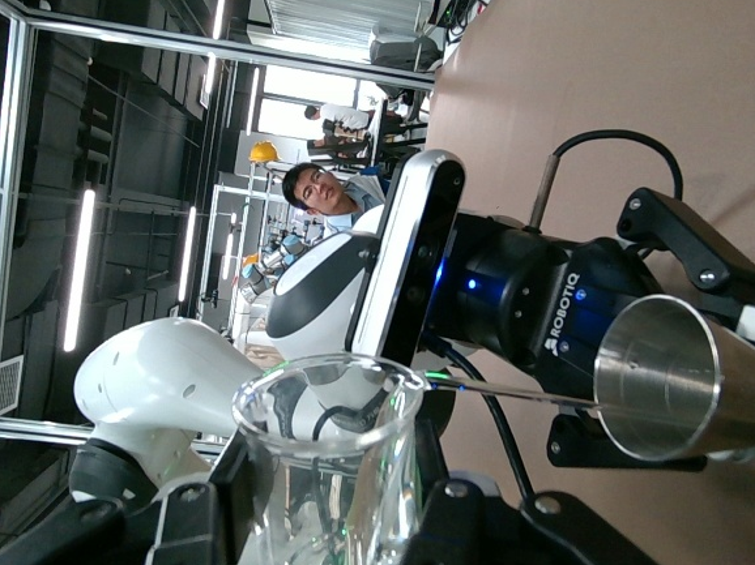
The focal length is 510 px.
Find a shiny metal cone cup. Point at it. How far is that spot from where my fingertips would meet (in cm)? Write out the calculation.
Where the fingertips would meet: at (338, 443), depth: about 16.4 cm
Shiny metal cone cup: at (686, 388), depth: about 15.8 cm
Forward = object depth - fingertip depth = 15.8 - 16.4 = -0.6 cm
Right of the fingertips: about 11.0 cm
Down from the fingertips: about -1.9 cm
Total distance = sqrt(forward^2 + right^2 + down^2) = sqrt((-0.6)^2 + 11.0^2 + (-1.9)^2) = 11.2 cm
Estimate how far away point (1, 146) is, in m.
1.385
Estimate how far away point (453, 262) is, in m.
0.309
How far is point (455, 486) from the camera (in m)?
0.115
